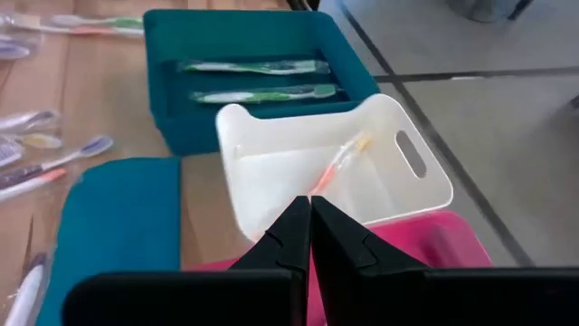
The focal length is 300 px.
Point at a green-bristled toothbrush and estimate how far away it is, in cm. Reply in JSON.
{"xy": [276, 94], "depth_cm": 39.6}
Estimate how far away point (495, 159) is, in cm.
171.6
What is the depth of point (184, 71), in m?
0.40
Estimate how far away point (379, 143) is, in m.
0.34
